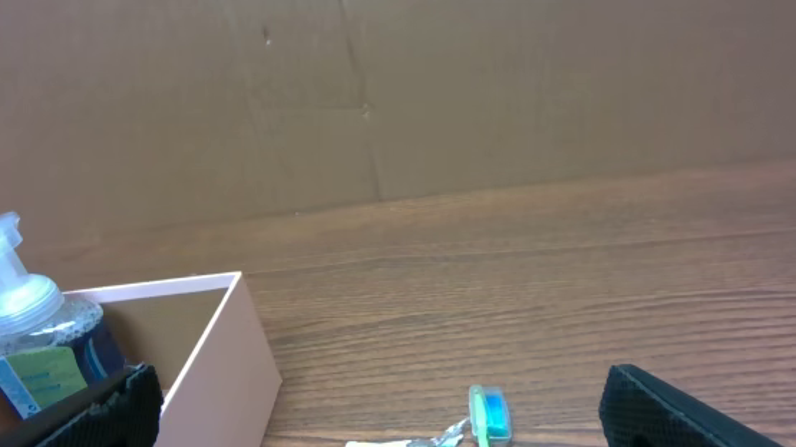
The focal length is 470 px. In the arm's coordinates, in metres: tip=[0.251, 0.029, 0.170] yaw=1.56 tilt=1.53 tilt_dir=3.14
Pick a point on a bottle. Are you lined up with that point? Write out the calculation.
Bottle: at (45, 351)
Where the gripper would land if it went straight down: below the image
Error right in the image: about -0.235 m
Error up in the image: about 0.157 m
Image right, in the arm's axes = (cos(yaw), sin(yaw)) = (cos(1.56), sin(1.56)) = (0.011, 1.000)
Image up, in the arm's axes = (-sin(yaw), cos(yaw)) = (-1.000, 0.011)
Move = error right * image right + error up * image up = -0.235 * (0.011, 1.000) + 0.157 * (-1.000, 0.011) = (-0.160, -0.233) m
Goal = tip + move = (0.251, 0.029) + (-0.160, -0.233) = (0.091, -0.204) m
Distance to move = sqrt((-0.160)^2 + (-0.233)^2) = 0.283 m
Lined up (within 0.02 m)? 0.283 >= 0.02, so no
